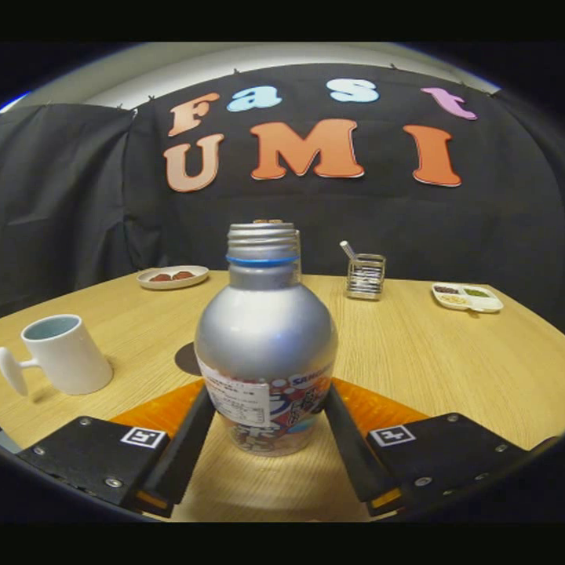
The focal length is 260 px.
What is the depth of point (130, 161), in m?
0.898
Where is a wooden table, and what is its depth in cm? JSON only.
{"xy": [459, 361], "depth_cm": 24.9}
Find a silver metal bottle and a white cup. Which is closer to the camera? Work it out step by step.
Silver metal bottle: at (267, 337), depth ≈ 9.4 cm
White cup: at (65, 352), depth ≈ 18.9 cm
Depths: 9.4 < 18.9
Answer: silver metal bottle
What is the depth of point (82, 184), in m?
0.766
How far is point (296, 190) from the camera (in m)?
0.774
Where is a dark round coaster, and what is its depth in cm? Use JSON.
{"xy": [184, 359], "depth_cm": 30.1}
